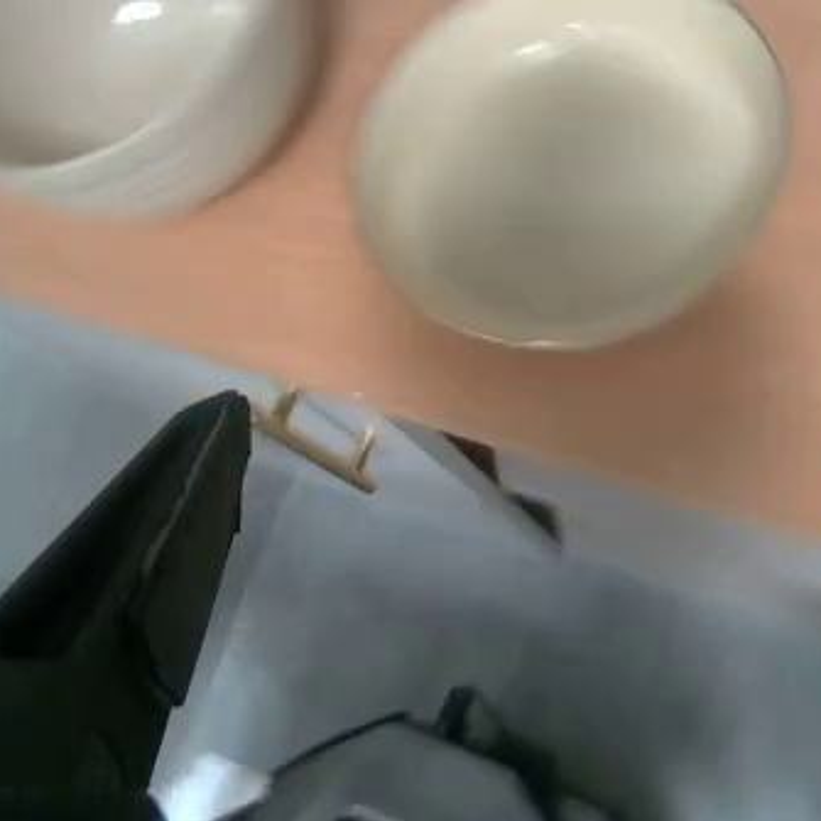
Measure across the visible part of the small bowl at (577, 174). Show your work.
Actual span ≈ 13.7 cm
Edge pixels: (354, 174), (783, 174)
Span in pixels = 783 - 354 = 429 px
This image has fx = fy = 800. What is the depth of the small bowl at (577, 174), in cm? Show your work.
Distance from the camera = focal length × actual span / span in pixels = 800 × 13.7 / 429 = 25.5 cm
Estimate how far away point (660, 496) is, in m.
0.23
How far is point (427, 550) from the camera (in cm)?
104.6
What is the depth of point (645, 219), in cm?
26.1
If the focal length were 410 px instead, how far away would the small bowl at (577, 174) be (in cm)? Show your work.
Distance from the camera = focal length × actual span / span in pixels = 410 × 13.7 / 429 = 13.1 cm
